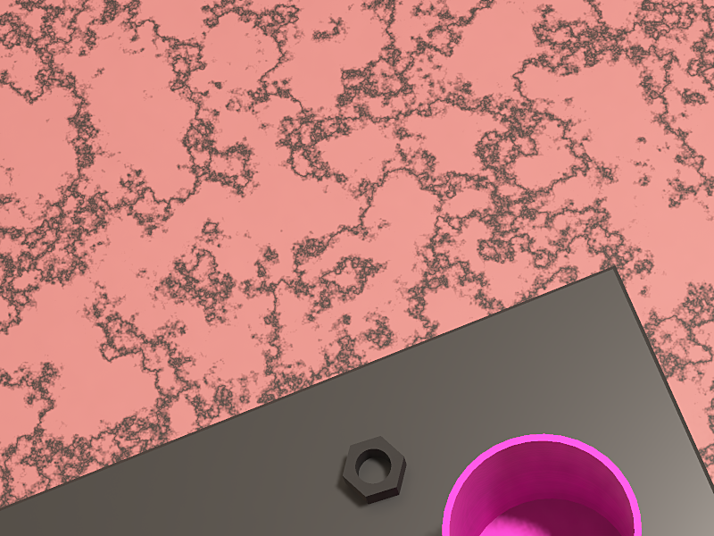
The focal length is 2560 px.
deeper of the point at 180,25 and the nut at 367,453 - The point at 180,25
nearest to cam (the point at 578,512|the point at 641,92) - The point at 578,512
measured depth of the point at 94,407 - 2.17 metres
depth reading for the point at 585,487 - 1.13 metres
